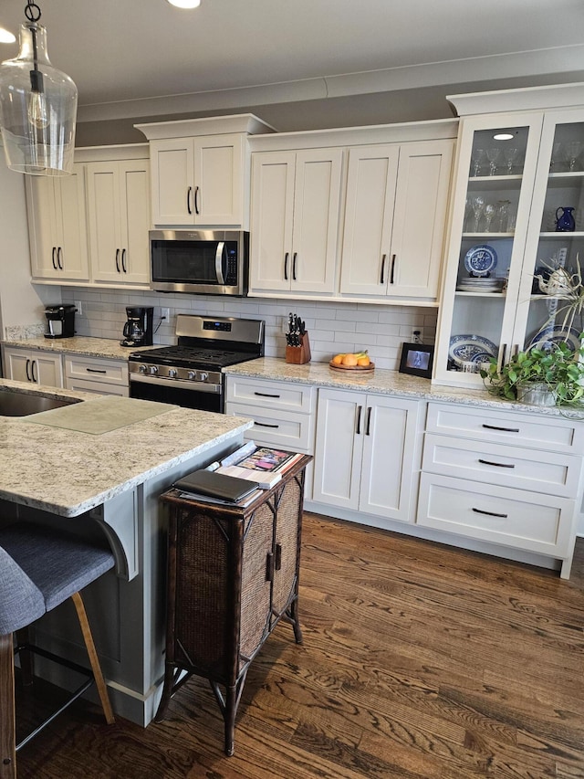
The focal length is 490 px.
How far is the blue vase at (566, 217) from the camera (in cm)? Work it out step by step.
Edge pixels: (565, 206), (565, 232)
Real span ≈ 13.8 cm
Span in pixels = 232 - 206 = 26 px
Distance from the camera = focal length · real span / span in pixels = 490 · 13.8 / 26 = 260.1 cm
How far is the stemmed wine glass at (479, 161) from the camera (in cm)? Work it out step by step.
Edge pixels: (479, 148), (476, 176)
Real span ≈ 15.7 cm
Span in pixels = √((479 - 476)² + (176 - 148)²) = 28 px
Distance from the camera = focal length · real span / span in pixels = 490 · 15.7 / 28 = 274.8 cm
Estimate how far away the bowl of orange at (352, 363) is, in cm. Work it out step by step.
Edge pixels: (329, 366), (372, 362)
Real span ≈ 28.6 cm
Span in pixels = √((372 - 329)² + (366 - 362)²) = 43 px
Distance from the camera = focal length · real span / span in pixels = 490 · 28.6 / 43 = 325.9 cm
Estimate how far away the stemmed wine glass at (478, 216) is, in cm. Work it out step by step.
Edge pixels: (480, 196), (473, 232)
Real span ≈ 20.4 cm
Span in pixels = √((480 - 473)² + (232 - 196)²) = 37 px
Distance from the camera = focal length · real span / span in pixels = 490 · 20.4 / 37 = 270.2 cm
